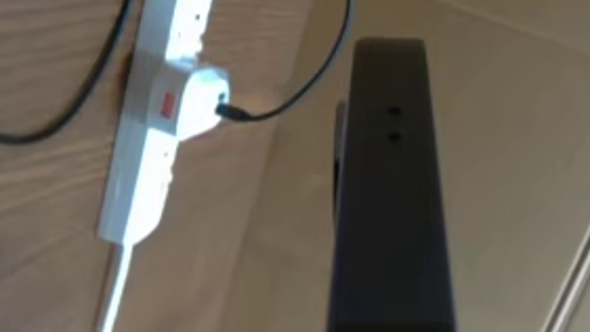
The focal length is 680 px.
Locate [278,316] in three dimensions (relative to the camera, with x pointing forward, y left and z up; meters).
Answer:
(0.964, 0.021, -0.211)

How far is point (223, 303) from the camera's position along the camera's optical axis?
98.0 cm

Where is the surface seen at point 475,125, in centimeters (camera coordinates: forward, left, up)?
(83.0, -22.5, 5.1)

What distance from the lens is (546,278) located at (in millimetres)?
839

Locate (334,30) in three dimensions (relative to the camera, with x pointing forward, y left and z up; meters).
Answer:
(0.860, -0.052, 0.169)

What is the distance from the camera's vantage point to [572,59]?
30.75 inches

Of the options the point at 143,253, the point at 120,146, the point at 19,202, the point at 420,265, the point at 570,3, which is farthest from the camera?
the point at 570,3

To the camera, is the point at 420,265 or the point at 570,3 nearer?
the point at 420,265

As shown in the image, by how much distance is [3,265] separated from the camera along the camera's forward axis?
43.9cm

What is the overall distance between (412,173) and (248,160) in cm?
75.4

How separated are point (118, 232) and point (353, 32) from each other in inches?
17.14

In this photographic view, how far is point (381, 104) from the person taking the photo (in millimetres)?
108

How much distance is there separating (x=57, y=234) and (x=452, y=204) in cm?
51.7

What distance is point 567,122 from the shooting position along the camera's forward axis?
2.608ft

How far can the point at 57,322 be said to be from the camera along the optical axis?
0.534m

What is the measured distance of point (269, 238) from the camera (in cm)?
94.0

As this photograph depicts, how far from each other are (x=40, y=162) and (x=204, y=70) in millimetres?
123

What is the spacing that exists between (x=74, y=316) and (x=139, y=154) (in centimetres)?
14.6

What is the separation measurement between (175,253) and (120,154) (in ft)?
0.742

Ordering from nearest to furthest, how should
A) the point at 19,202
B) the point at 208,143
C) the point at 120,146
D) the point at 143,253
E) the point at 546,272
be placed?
1. the point at 19,202
2. the point at 120,146
3. the point at 143,253
4. the point at 208,143
5. the point at 546,272

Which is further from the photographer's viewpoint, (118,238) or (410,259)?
(118,238)

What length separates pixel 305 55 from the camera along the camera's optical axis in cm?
87.7
